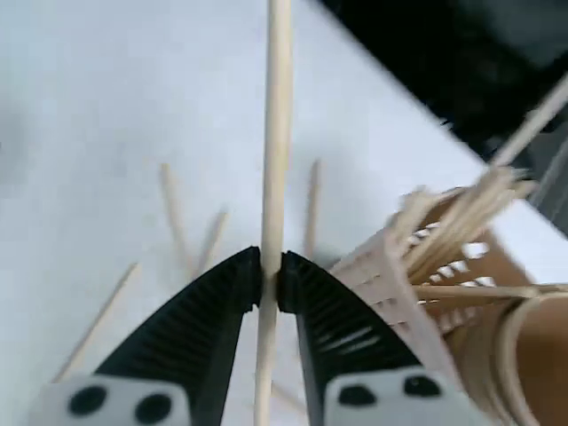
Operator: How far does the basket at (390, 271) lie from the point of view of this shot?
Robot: I'd say 22.4 centimetres.
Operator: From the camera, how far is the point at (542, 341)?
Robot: It's about 21.3 centimetres away.
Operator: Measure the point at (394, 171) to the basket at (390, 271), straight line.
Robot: Around 22.2 centimetres, point to point.
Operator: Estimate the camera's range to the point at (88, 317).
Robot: 31.5 centimetres.
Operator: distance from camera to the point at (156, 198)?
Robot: About 36.1 centimetres from the camera.
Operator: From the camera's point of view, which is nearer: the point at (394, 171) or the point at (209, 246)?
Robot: That would be the point at (209, 246).
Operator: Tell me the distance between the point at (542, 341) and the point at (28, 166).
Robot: I'd say 39.3 centimetres.
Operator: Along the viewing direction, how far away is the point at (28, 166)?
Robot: About 34.9 centimetres from the camera.
